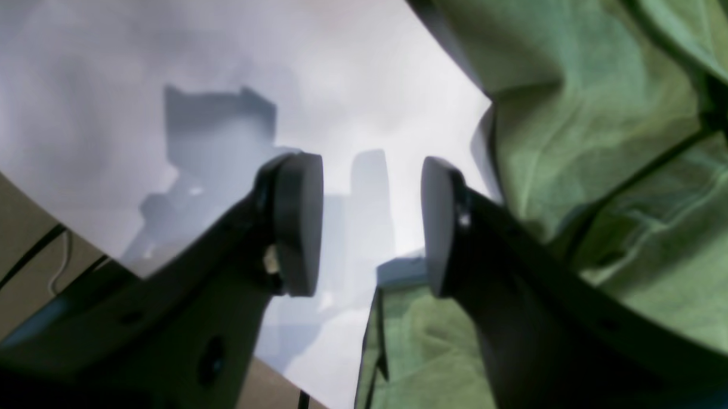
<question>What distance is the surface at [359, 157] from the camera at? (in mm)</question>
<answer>Approximately 148 millimeters.</answer>
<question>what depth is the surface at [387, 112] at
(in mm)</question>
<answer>Approximately 142 millimeters.</answer>
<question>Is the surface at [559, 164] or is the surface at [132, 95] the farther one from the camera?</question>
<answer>The surface at [559, 164].</answer>
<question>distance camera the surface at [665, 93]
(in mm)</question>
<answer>Approximately 157 millimeters.</answer>
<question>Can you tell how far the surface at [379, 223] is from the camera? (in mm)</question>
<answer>Approximately 159 millimeters.</answer>
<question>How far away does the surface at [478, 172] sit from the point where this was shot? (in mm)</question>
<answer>Approximately 155 millimeters.</answer>
